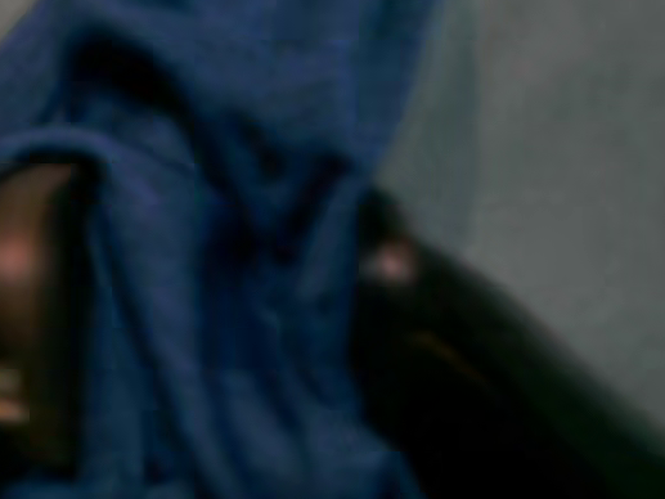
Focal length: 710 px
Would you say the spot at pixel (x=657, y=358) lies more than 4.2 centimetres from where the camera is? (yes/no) yes
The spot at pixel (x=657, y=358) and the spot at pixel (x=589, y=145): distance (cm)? 2.7 centimetres
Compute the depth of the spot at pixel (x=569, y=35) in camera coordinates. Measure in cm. 9.6 centimetres
